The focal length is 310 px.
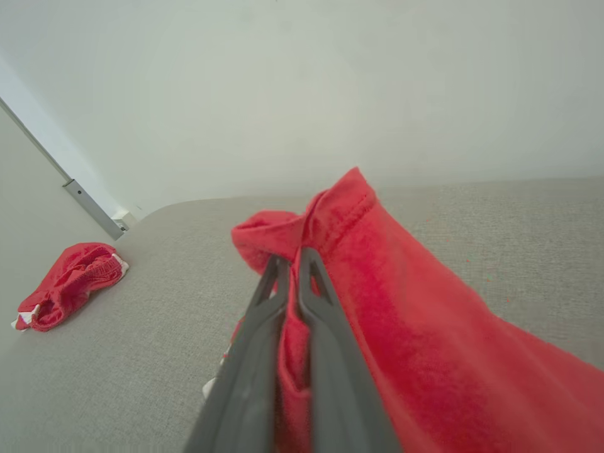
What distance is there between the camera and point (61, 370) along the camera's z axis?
336 mm

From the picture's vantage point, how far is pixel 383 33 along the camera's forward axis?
42.1 centimetres

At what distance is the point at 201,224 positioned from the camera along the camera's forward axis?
45.2 centimetres

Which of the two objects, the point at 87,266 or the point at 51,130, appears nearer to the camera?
the point at 87,266

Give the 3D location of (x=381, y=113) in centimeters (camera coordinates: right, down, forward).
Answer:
(13.1, -18.6, 50.5)

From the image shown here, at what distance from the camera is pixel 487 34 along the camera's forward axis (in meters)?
0.369

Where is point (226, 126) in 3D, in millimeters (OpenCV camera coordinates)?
(-162, -216, 666)

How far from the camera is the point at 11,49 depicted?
75.9 cm

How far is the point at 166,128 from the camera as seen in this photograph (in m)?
0.736

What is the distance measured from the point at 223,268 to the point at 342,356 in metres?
0.307

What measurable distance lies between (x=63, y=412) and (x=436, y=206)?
1.419 ft

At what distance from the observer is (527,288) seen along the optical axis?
0.754ft

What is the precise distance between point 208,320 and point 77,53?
750 millimetres

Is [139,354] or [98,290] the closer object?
[139,354]

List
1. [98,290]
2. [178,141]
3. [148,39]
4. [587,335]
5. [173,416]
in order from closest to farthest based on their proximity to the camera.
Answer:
[587,335]
[173,416]
[98,290]
[148,39]
[178,141]

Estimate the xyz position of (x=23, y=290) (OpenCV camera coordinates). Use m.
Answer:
(-0.764, 0.177, 0.827)

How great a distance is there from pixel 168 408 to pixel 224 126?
1.829 feet

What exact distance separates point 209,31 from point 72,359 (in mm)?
542

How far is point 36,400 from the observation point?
0.320 meters

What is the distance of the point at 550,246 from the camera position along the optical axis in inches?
9.89

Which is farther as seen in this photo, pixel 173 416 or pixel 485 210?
pixel 485 210

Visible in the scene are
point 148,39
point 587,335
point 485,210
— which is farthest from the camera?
point 148,39
